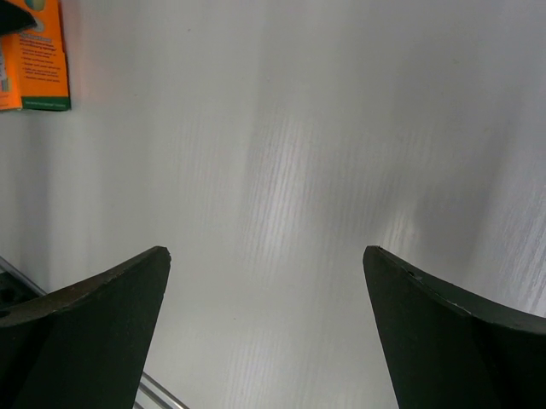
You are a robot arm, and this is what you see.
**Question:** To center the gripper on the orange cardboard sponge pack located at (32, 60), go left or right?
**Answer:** Pretty sure it's left.

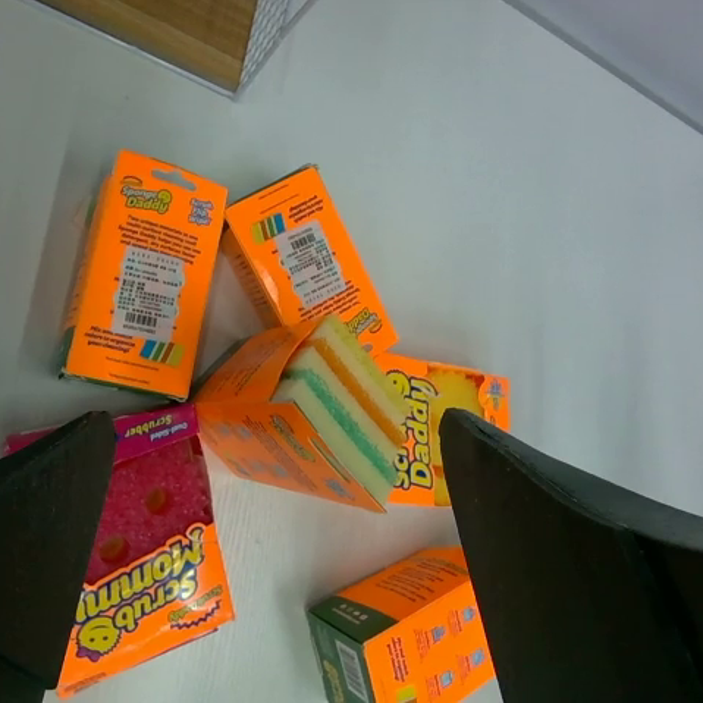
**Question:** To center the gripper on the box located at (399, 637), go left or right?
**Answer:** Pretty sure it's right.

